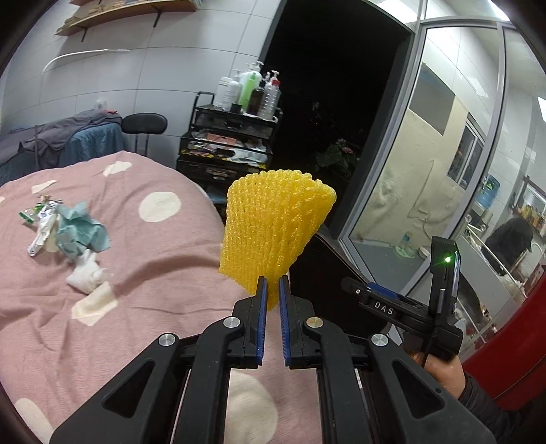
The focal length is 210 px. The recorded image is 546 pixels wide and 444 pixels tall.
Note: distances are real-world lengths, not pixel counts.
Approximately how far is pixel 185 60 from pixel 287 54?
0.65 meters

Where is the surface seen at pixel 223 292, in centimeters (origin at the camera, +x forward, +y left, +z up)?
(18.3, 4.6, -5.9)

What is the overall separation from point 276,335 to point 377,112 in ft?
5.40

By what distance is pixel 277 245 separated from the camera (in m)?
0.12

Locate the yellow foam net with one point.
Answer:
(273, 232)

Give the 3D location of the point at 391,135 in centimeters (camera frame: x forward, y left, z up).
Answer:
(122.2, -84.8, 66.6)

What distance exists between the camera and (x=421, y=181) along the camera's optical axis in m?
1.45

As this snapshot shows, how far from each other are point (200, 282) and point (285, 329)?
0.419 feet

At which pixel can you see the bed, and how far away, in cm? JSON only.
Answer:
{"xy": [154, 260], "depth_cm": 18.1}

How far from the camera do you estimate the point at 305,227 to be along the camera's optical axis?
0.12 m

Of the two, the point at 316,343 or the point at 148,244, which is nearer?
the point at 316,343

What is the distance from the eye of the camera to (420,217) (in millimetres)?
1674

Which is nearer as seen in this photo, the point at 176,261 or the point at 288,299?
the point at 288,299

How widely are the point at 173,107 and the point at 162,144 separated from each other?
256 mm

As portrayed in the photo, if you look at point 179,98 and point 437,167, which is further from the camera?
point 437,167

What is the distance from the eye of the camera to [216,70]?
94.6 cm

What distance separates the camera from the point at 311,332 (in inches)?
2.87

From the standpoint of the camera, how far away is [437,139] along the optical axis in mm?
1217

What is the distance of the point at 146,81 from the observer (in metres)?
0.89
